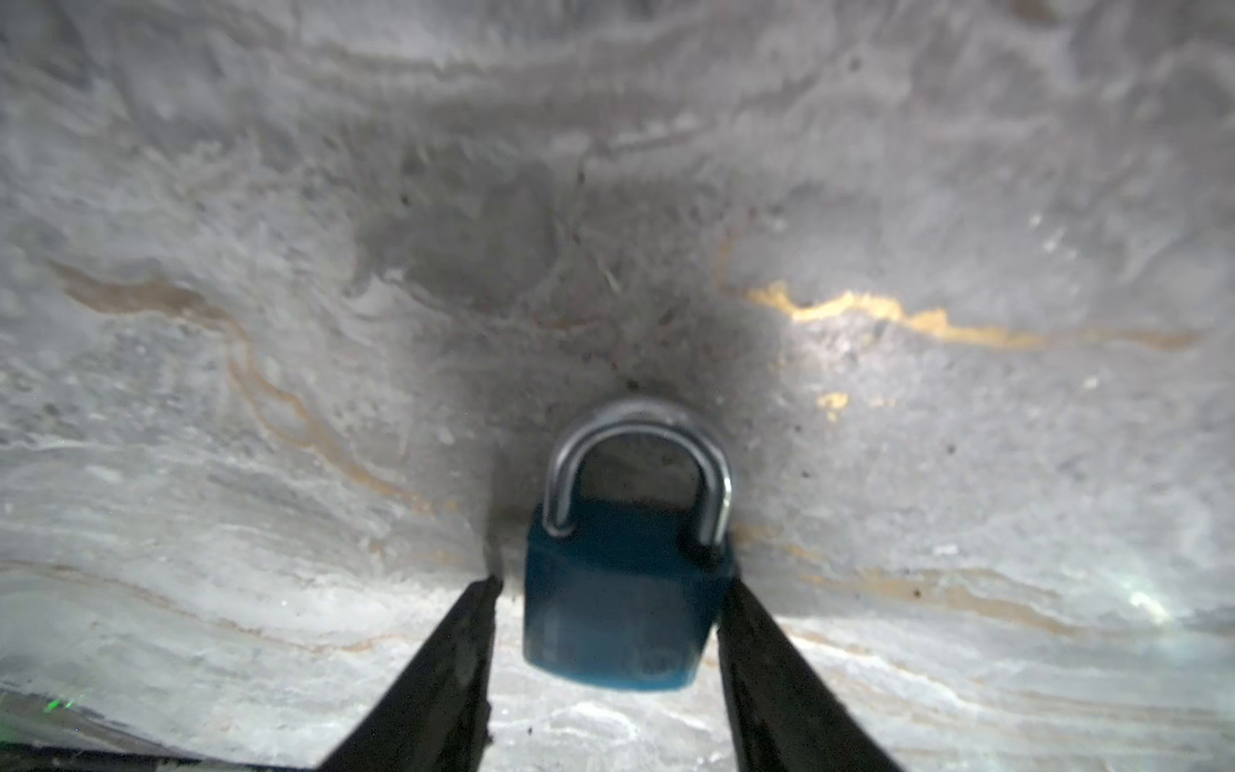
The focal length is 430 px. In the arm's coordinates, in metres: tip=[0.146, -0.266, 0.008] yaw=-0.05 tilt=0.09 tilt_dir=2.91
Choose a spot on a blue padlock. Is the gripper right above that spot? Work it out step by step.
Blue padlock: at (628, 577)
Where the gripper would land: (603, 611)
Gap right in the image: about 0.005 m
Gap up in the image: about 0.020 m
Image right, in the arm's axes = (cos(yaw), sin(yaw)) = (cos(-0.05), sin(-0.05)) = (0.999, -0.050)
Image up, in the arm's axes = (-sin(yaw), cos(yaw)) = (0.050, 0.999)
Move = gap right * image right + gap up * image up = 0.005 * (0.999, -0.050) + 0.020 * (0.050, 0.999) = (0.006, 0.020) m
Goal = tip + move = (0.146, -0.266) + (0.006, 0.020) = (0.152, -0.246) m
Length of the move = sqrt(0.006^2 + 0.020^2) = 0.021 m
Lined up (within 0.02 m)? 0.021 >= 0.02, so no
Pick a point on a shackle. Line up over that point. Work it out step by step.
Shackle: at (637, 413)
Where the gripper would land: (603, 611)
Gap right in the image: about 0.006 m
Gap up in the image: about 0.048 m
Image right, in the arm's axes = (cos(yaw), sin(yaw)) = (cos(-0.05), sin(-0.05)) = (0.999, -0.050)
Image up, in the arm's axes = (-sin(yaw), cos(yaw)) = (0.050, 0.999)
Move = gap right * image right + gap up * image up = 0.006 * (0.999, -0.050) + 0.048 * (0.050, 0.999) = (0.008, 0.048) m
Goal = tip + move = (0.146, -0.266) + (0.008, 0.048) = (0.154, -0.218) m
Length of the move = sqrt(0.008^2 + 0.048^2) = 0.049 m
Lined up before the move (within 0.02 m)? 0.049 >= 0.02, so no
